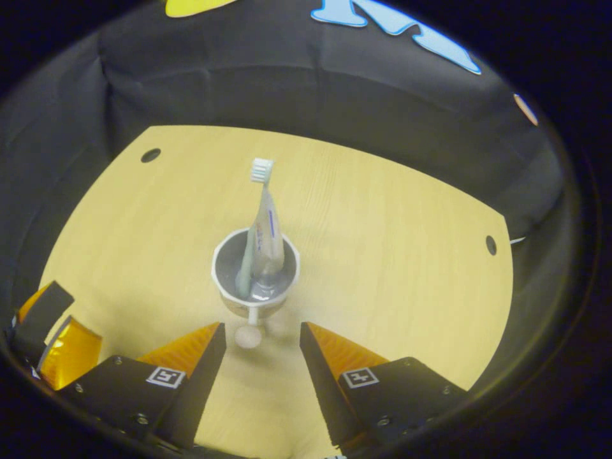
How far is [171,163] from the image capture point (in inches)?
13.21

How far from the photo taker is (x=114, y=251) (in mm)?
232

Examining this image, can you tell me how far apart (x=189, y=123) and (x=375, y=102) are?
54.8 centimetres

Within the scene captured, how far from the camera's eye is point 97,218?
249mm

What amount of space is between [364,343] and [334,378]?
204mm

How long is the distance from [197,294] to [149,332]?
0.109 m

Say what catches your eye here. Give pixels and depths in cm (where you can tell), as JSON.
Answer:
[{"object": "toothbrush", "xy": [262, 172], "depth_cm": 14.6}, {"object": "wooden desktop", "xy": [380, 243], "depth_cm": 31.3}, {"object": "toothpaste", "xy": [269, 239]}, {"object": "white cup", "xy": [256, 281]}]

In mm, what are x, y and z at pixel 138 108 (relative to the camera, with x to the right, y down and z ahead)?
(-521, -480, 383)

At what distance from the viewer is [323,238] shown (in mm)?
305

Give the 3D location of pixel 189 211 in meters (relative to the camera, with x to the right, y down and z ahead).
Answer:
(-0.188, -0.035, 0.292)

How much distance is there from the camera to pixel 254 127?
48.7cm

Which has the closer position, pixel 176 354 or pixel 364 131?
pixel 176 354

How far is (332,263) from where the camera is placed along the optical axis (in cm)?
28.7

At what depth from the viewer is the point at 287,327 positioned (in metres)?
0.236

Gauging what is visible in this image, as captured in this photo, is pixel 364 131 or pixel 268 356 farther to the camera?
pixel 364 131

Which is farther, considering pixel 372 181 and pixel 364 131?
pixel 364 131

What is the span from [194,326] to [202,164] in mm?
329

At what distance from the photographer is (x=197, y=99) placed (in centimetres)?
40.9
